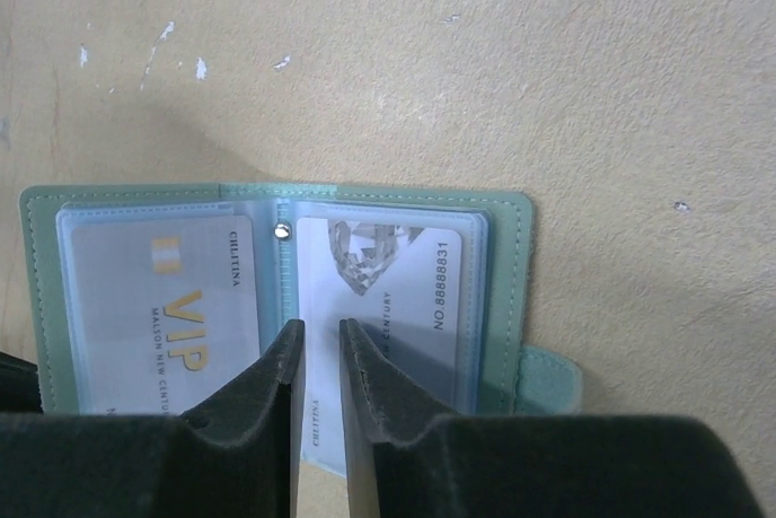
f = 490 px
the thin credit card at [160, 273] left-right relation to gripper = left
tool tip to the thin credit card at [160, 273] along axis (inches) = 0.4
